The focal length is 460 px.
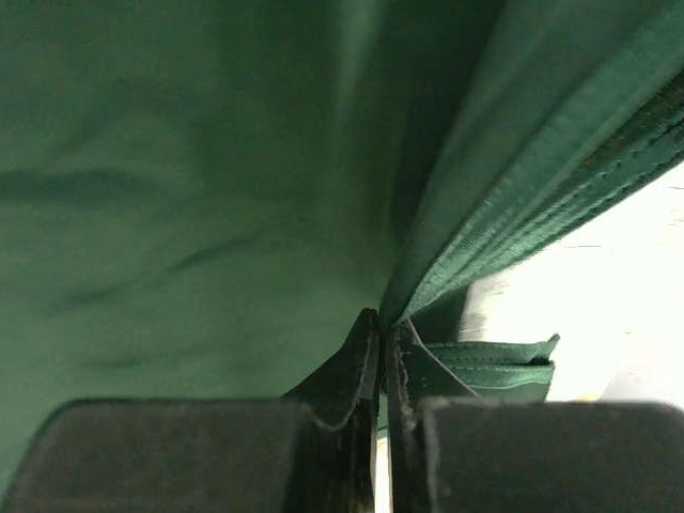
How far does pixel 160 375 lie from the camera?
6.25 inches

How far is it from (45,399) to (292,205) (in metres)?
0.095

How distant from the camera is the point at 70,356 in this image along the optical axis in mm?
141

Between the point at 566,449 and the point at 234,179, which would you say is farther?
the point at 234,179

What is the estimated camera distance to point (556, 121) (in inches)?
4.97

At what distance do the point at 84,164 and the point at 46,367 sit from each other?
0.212ft

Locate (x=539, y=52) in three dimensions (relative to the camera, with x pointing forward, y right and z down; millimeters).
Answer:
(127, 57, -58)

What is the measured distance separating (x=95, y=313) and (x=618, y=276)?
0.254m

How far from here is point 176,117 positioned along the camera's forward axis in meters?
0.116

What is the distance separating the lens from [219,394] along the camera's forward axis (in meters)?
0.175

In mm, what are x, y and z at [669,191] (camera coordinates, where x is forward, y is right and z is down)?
(222, 169, -34)

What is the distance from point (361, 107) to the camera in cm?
13.2

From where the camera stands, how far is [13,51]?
9.8 cm

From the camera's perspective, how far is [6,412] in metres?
0.144

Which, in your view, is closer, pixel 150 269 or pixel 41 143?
pixel 41 143

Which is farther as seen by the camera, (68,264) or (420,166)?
(420,166)

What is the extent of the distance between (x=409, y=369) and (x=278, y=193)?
0.070 metres

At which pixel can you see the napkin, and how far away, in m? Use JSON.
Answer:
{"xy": [141, 192], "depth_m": 0.123}
